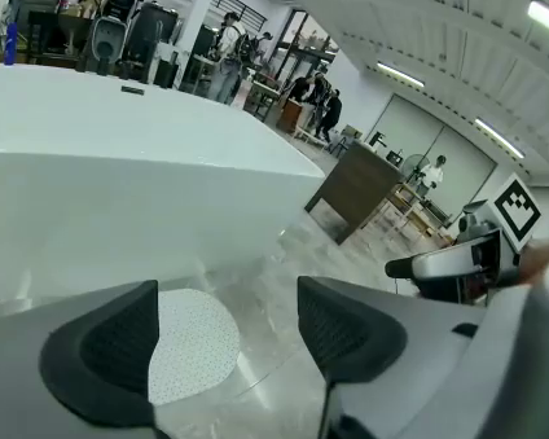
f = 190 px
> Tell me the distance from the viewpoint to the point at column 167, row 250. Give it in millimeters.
554
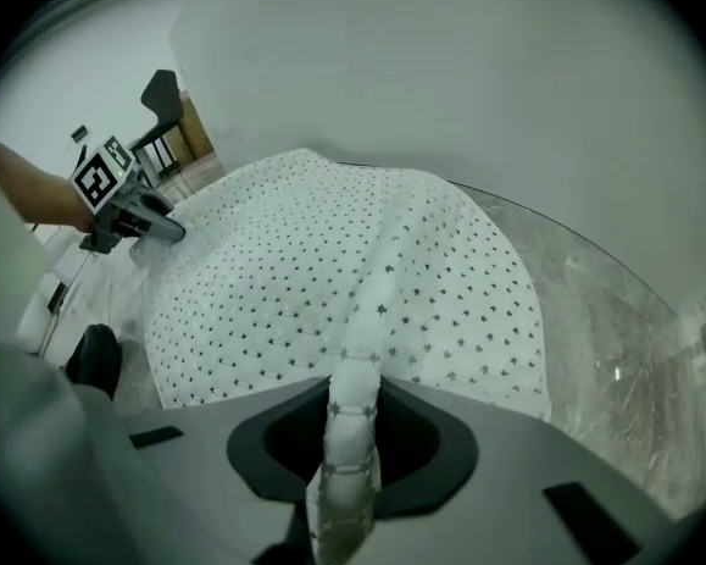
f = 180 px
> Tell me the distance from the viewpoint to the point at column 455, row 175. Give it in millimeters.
237
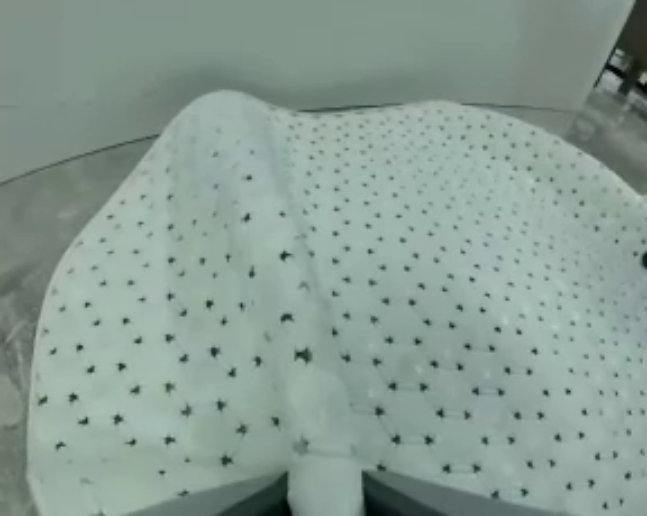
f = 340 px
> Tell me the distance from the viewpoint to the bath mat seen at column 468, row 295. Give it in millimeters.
163
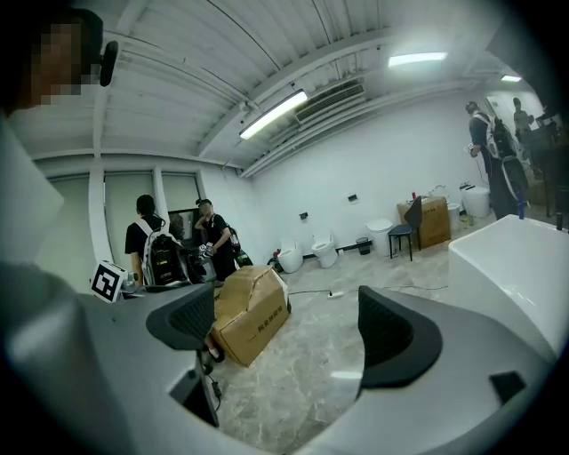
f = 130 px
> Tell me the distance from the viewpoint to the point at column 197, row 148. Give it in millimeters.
2016
